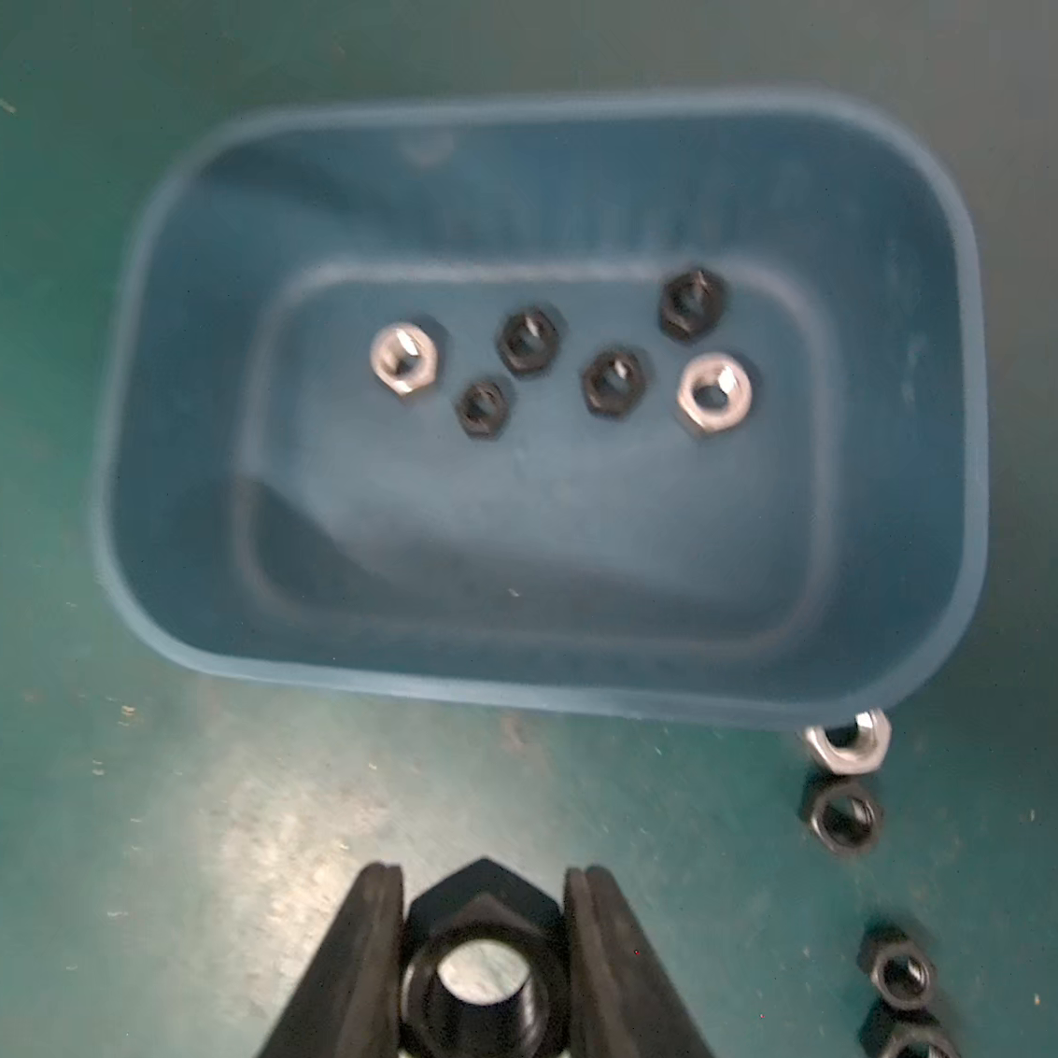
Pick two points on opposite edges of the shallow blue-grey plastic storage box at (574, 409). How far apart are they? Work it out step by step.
Physical span ≈ 24.7 cm
Edges: (103, 409), (985, 409)
Span in pixels = 985 - 103 = 882 px
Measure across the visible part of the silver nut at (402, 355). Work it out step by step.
Physical span ≈ 2.7 cm
Edges: (383, 328), (425, 387)
Span in pixels = √((425 - 383)² + (387 - 328)²) = 72 px
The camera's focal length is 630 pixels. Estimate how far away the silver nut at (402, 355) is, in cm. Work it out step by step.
Distance = focal length · physical span / span in pixels = 630 · 2.7 / 72 = 23.6 cm
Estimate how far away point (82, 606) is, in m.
0.26
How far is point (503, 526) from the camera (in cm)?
23.1
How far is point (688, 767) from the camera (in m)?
0.22
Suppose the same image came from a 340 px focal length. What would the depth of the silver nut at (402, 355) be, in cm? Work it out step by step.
Distance = focal length · physical span / span in pixels = 340 · 2.7 / 72 = 12.8 cm
